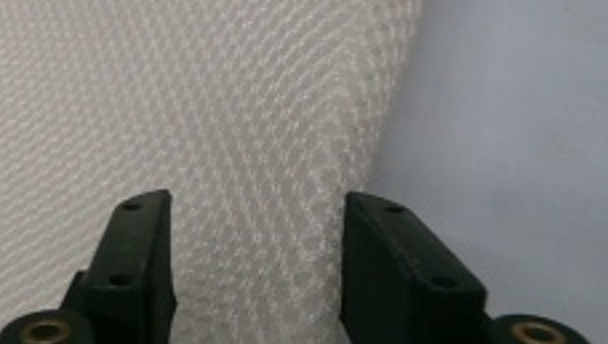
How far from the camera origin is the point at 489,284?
5.19 inches

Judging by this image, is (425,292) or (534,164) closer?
(425,292)

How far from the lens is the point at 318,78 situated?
127mm

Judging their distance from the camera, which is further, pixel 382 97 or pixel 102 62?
pixel 102 62

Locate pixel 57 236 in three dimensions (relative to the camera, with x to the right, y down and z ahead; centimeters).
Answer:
(-5.8, 1.5, 12.9)

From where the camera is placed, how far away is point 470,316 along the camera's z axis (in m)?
0.074

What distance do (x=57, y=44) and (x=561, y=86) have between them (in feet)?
0.445

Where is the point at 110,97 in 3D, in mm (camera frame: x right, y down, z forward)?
(-52, -20, 153)

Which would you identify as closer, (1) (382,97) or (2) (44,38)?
(1) (382,97)

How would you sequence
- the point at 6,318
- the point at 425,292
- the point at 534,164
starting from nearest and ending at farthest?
the point at 425,292 < the point at 6,318 < the point at 534,164

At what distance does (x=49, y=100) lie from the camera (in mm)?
156

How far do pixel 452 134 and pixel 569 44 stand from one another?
0.040 m

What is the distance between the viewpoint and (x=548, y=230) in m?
0.137

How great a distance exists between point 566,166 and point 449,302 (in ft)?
0.279

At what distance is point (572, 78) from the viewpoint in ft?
0.516

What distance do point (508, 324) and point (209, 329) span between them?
1.94 inches

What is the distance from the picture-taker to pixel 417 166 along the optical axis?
14.7 cm

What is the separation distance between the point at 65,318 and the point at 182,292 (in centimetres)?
4.1

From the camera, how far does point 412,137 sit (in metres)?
0.151

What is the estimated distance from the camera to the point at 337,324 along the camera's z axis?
3.88 inches

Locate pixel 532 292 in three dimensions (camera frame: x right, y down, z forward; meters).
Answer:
(0.048, 0.026, 0.131)

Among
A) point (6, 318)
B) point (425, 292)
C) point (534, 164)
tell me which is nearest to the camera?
point (425, 292)
